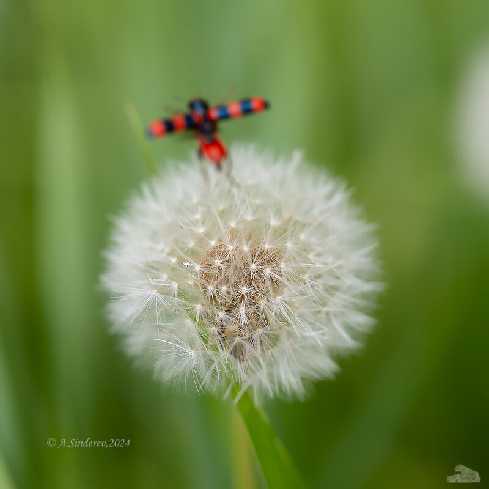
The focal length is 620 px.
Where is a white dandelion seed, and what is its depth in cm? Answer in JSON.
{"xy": [242, 275], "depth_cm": 8.9}
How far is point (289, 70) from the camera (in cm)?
12.0
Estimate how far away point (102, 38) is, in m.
0.133
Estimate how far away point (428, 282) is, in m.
0.125
